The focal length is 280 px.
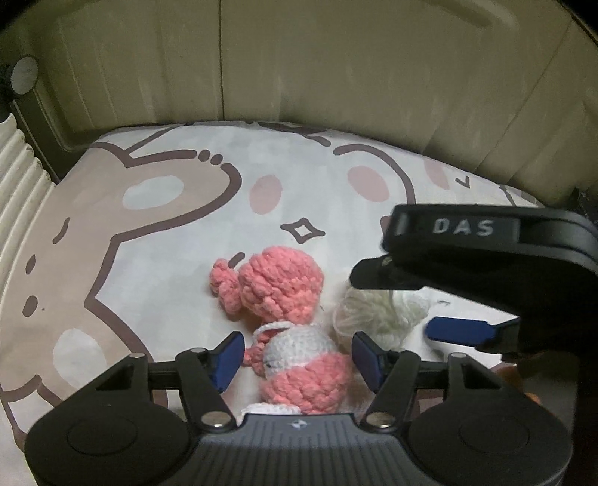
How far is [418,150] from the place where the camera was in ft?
0.992

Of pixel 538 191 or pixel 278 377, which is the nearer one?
pixel 278 377

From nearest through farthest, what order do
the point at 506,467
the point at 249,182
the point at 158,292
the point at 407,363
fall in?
the point at 506,467 < the point at 407,363 < the point at 158,292 < the point at 249,182

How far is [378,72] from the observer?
0.217 metres

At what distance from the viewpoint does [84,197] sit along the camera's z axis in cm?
19.4

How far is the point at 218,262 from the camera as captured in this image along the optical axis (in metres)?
0.187

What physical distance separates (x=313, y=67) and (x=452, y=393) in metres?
0.284

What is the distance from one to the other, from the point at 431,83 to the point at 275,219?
0.218 m

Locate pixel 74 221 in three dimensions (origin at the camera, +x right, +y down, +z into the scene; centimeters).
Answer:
(-21.1, -4.7, 18.0)

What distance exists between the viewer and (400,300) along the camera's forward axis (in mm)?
166

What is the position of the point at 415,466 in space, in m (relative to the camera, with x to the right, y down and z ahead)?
(0.023, 0.042, 0.046)

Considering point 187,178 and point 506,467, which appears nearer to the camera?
point 506,467

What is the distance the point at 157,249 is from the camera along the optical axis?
0.640 feet

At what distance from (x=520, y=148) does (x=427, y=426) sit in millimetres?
383

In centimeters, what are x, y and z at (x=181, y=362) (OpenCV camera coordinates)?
(-4.5, 3.1, 8.6)

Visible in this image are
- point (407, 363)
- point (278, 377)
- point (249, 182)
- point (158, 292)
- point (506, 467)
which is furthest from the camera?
point (249, 182)

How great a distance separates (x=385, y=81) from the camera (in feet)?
0.740

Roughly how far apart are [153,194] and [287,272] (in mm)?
161

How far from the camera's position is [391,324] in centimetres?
16.6

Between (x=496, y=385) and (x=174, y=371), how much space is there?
0.109m

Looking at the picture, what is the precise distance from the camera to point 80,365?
13.0cm

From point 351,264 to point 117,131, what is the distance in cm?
32.2

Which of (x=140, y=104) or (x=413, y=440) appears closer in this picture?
(x=413, y=440)
